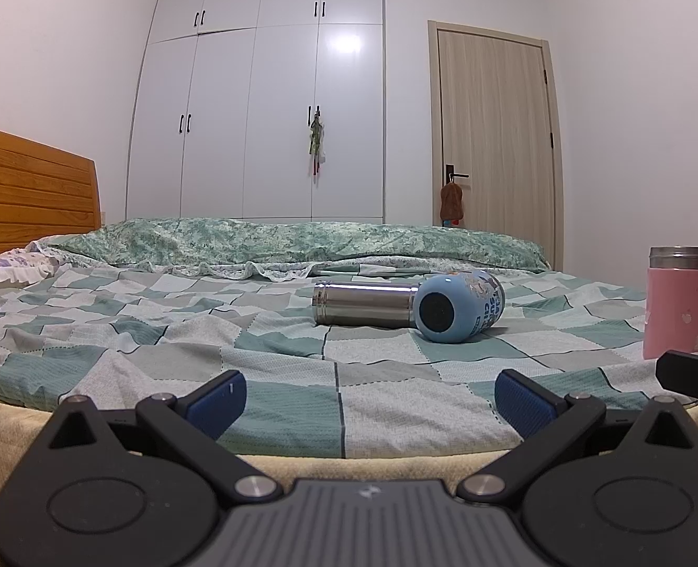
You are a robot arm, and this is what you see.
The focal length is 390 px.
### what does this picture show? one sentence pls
It shows a bedroom seen from behind a black gripper, with drinkware-like items on a checked bed.

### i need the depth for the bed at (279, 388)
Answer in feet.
0.9

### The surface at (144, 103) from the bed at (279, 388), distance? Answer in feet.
9.1

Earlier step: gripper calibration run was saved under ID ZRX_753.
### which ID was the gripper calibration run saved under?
It was saved under ID ZRX_753.

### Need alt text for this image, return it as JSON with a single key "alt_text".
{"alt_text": "Gripper's view across a checked bed with metallic, blue and pink containers, in front of white cupboards and a wooden door"}

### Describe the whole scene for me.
A black gripper with blue pads on its fingers faces a bed with a green, grey and white checked sheet. A silver and light blue bottle-like item lies on the bed, and a pink container with a metallic top stands at the right. Behind the bed are tall white cupboards and a closed wooden door.

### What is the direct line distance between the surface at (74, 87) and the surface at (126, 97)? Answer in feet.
2.0

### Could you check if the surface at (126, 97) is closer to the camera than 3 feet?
no

